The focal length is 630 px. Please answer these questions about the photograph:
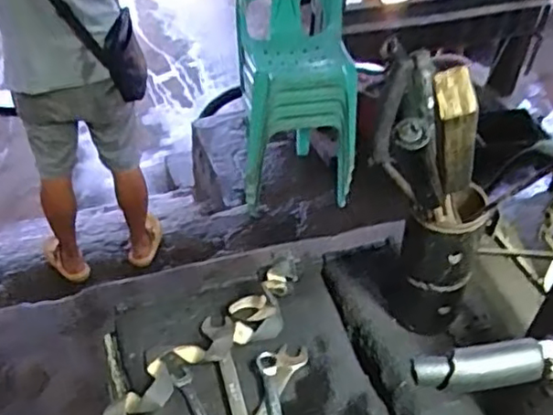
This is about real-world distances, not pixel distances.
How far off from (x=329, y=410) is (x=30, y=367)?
132.7 cm

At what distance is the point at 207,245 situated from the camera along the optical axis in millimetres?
2635

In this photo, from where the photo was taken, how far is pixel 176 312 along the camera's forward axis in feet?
2.545

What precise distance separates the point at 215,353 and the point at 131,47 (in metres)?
1.414

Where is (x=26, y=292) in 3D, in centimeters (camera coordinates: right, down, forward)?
(-95.5, 32.9, 232.6)

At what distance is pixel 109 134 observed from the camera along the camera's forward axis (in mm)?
2046

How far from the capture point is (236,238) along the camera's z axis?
8.833ft

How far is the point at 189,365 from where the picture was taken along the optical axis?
72.3cm

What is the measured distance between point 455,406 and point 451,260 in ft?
0.535

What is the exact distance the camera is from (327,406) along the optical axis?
2.243 feet

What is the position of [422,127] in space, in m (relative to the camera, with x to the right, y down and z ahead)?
(0.107, -0.056, 0.487)

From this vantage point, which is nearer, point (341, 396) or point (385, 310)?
point (341, 396)

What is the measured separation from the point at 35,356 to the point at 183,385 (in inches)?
48.87

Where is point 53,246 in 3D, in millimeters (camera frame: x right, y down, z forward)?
(-896, 162, 2485)

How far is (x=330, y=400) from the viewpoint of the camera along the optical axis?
27.15 inches

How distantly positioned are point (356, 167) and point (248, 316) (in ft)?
6.881

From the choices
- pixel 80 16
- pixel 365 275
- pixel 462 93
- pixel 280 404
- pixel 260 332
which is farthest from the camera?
pixel 80 16

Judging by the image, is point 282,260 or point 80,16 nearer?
point 282,260

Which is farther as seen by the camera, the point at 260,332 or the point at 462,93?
the point at 260,332

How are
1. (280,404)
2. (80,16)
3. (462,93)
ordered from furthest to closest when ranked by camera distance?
(80,16) > (280,404) > (462,93)

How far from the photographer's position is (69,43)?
5.963ft

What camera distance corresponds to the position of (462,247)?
66.1 cm

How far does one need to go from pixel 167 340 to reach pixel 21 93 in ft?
4.541
